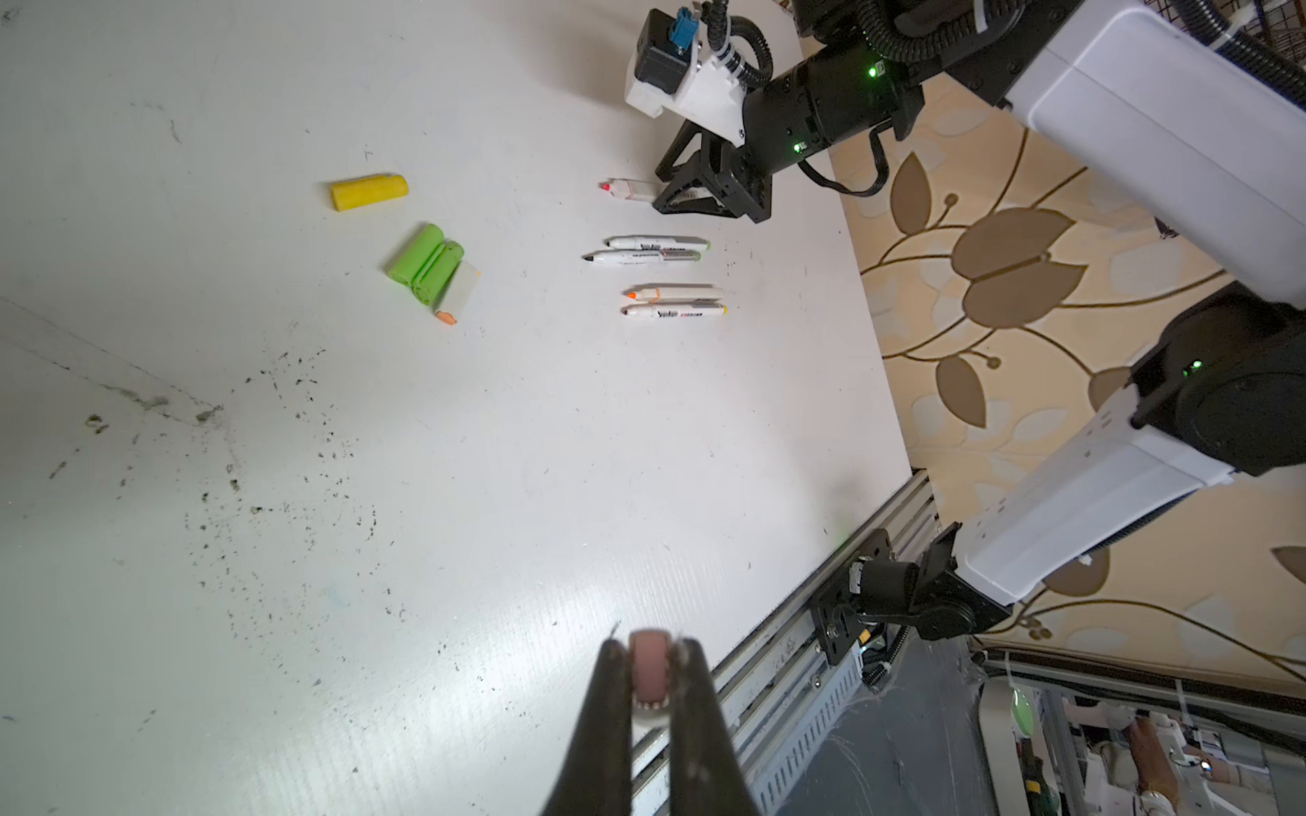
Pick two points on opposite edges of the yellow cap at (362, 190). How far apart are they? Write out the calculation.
Physical size ≈ 4.0 cm
Opposite edges: (333, 198), (405, 181)
Size in pixels = √((405 - 333)² + (198 - 181)²) = 74 px
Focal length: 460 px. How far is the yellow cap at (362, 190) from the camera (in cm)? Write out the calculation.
Depth = focal length × physical size / size in pixels = 460 × 4.0 / 74 = 24.9 cm
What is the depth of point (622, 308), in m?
0.381
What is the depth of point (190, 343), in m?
0.207
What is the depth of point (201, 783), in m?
0.187
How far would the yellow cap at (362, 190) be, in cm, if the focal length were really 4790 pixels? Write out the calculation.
Depth = focal length × physical size / size in pixels = 4790 × 4.0 / 74 = 258.9 cm
